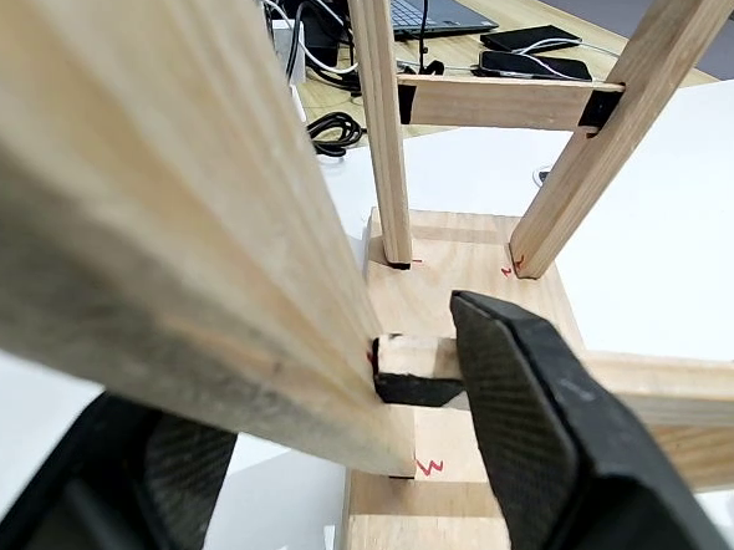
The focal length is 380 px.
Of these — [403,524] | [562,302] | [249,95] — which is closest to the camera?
[249,95]

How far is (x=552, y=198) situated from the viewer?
9.35 inches

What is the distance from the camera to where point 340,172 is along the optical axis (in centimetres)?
36.8

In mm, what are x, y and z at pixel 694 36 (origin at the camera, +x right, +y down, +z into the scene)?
(136, -99, 160)

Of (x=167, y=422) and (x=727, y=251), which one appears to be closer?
(x=167, y=422)

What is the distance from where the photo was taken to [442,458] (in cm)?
16.8

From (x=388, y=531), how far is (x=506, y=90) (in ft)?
0.679

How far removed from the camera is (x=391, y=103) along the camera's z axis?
0.185 metres

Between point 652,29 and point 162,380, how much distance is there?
23.4 centimetres

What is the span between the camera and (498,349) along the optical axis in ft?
0.231

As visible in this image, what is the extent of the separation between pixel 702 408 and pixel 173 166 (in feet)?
0.422

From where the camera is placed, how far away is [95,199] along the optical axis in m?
0.034

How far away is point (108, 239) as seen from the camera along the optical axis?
0.035 m

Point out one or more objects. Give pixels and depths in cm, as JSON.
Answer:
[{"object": "crossbar", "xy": [659, 392], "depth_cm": 9.3}]

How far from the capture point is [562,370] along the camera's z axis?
6.0 cm

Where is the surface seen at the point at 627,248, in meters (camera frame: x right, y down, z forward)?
(0.218, -0.022, 0.322)

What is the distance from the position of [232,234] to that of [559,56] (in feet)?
2.341

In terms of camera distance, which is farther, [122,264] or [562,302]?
[562,302]
